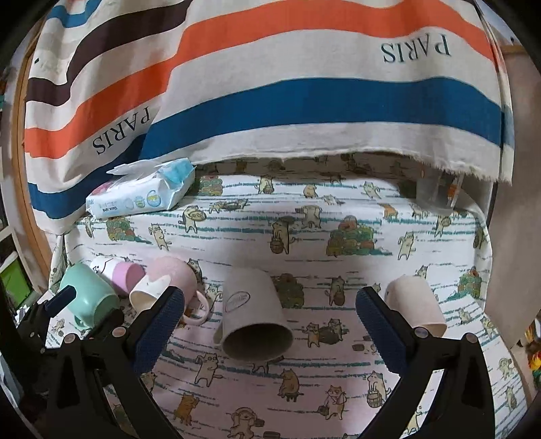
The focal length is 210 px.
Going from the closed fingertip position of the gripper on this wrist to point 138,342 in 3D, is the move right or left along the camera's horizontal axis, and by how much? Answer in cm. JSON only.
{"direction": "left", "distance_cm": 5.2}

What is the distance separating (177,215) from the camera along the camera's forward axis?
287 millimetres

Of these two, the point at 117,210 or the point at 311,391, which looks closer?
the point at 311,391

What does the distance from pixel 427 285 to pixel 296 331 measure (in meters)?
0.207

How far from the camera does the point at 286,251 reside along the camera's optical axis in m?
0.290

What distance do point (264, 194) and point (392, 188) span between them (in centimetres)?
23.3

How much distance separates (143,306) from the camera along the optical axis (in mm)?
264

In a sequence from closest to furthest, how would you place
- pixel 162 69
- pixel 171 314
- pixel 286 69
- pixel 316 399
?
1. pixel 171 314
2. pixel 316 399
3. pixel 286 69
4. pixel 162 69

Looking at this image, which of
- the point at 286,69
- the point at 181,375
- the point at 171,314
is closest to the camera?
the point at 171,314

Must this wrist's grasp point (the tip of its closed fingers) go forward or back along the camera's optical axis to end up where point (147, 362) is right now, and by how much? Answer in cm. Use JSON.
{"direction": "back", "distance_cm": 6.9}

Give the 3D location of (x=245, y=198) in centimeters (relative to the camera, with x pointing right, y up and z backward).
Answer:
(-3.8, 4.7, -32.3)

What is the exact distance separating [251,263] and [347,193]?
7.48 inches

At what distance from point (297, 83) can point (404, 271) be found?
0.331 m

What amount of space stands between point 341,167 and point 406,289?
0.258m

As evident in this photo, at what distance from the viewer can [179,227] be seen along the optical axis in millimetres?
292

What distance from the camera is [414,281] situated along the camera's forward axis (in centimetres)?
24.4

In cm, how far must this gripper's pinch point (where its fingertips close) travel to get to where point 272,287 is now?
13.7

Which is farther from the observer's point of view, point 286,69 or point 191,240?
point 191,240

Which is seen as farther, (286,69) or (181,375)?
(286,69)

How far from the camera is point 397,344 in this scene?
60 millimetres

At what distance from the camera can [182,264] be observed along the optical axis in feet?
0.975

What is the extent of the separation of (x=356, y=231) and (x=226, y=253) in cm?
19.0

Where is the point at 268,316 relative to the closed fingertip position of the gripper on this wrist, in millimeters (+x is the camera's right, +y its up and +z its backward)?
(-3, -55, -71)

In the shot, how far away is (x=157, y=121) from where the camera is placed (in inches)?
11.13

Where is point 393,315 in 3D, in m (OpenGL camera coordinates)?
(0.055, -0.039, -0.075)

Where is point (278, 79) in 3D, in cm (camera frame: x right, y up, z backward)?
(1.1, 20.0, -22.6)

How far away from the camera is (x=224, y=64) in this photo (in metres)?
0.225
